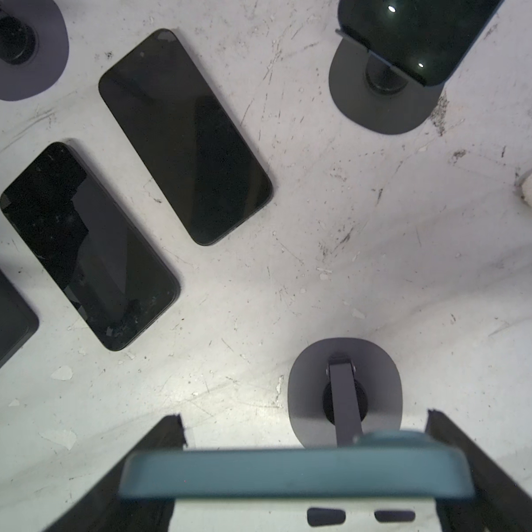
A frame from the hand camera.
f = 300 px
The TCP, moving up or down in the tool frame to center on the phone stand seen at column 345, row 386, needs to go 66 mm down.
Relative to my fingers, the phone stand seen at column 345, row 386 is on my right.
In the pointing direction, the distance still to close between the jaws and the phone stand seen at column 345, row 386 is 75 mm.
